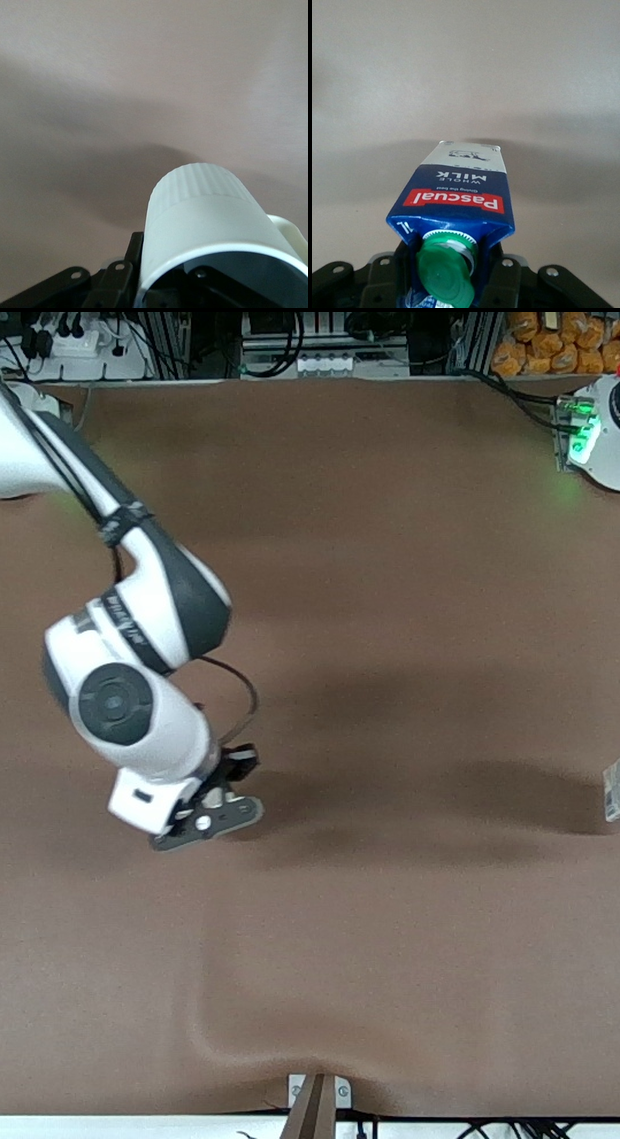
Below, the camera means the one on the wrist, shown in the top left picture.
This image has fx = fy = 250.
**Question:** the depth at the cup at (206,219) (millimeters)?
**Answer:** 102

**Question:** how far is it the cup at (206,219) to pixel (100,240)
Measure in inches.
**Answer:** 8.2

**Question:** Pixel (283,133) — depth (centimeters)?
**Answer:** 23.4

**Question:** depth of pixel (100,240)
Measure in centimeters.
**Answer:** 28.1

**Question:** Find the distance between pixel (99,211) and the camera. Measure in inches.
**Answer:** 10.8

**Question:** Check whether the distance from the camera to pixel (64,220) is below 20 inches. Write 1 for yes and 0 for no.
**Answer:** 1

